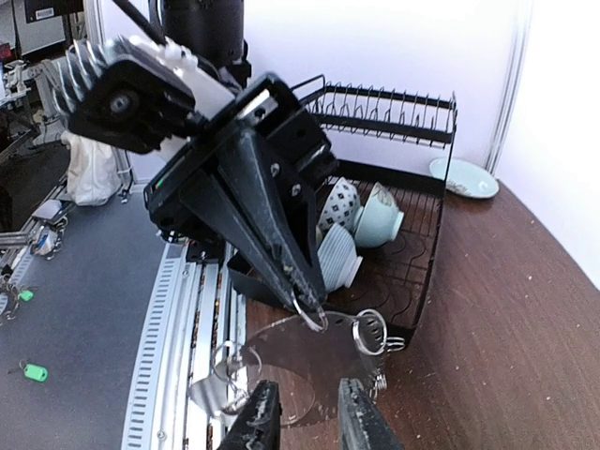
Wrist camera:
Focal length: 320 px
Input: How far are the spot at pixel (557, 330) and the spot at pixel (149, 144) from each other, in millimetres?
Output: Roughly 607 millimetres in a straight line.
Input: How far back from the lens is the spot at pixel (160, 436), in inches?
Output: The camera is 11.5 inches from the spot at pixel (160, 436).
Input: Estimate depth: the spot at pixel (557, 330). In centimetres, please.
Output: It's roughly 40.0 centimetres from the lens.
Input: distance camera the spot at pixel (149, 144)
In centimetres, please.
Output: About 11.7 centimetres from the camera.
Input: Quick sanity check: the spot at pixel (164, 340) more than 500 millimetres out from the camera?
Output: no
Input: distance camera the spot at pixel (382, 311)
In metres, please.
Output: Approximately 0.441 metres.
